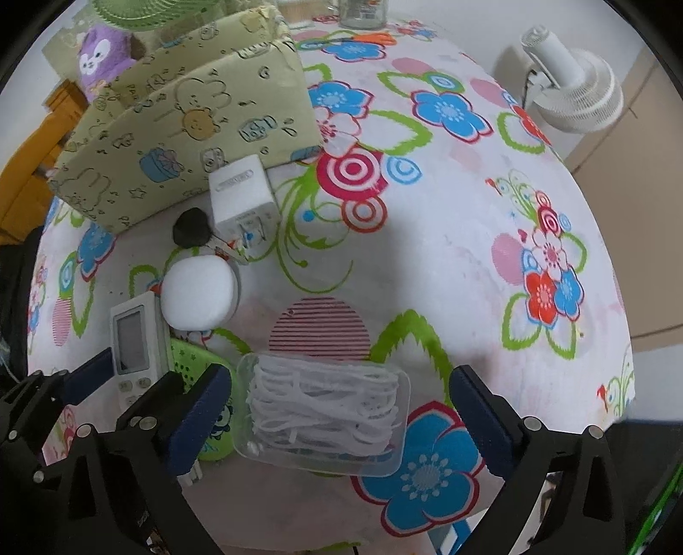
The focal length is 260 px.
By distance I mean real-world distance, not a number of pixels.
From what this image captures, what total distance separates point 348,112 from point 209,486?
1.031 feet

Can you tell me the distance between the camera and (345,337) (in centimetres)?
14.7

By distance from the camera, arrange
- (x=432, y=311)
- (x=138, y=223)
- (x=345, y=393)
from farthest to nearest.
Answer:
(x=138, y=223), (x=432, y=311), (x=345, y=393)

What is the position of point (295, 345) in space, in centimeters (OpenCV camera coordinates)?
(-2.5, 3.1, 14.7)

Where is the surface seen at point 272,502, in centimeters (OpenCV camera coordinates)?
(-4.3, 13.3, 12.3)

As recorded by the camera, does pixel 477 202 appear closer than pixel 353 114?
Yes

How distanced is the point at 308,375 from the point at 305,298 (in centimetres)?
4.9

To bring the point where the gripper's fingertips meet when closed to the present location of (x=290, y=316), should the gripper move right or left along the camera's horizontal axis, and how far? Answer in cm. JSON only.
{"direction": "left", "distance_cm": 3.0}

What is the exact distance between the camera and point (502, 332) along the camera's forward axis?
143 mm

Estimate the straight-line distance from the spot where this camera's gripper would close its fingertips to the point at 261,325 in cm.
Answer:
5.5

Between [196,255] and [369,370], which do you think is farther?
[196,255]

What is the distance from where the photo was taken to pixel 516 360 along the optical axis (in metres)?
0.137

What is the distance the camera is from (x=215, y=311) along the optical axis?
0.138m

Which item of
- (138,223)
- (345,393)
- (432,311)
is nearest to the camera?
(345,393)

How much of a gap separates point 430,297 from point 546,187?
166 mm

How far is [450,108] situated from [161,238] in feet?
0.942

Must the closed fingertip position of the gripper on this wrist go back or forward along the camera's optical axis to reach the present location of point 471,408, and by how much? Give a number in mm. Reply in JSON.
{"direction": "back", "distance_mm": 44}

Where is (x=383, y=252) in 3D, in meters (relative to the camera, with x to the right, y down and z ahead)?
(0.027, -0.024, 0.159)

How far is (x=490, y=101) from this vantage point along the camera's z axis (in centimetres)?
20.0

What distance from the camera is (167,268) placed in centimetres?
16.4

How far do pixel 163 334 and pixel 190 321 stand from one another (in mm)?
23

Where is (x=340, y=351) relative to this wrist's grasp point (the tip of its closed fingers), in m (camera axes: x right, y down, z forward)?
(-0.001, -0.003, 0.016)

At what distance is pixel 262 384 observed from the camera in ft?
0.398

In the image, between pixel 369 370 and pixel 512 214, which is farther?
pixel 512 214

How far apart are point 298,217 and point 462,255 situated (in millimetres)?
110

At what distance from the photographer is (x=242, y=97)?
0.108m

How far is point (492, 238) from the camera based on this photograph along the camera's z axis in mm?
158
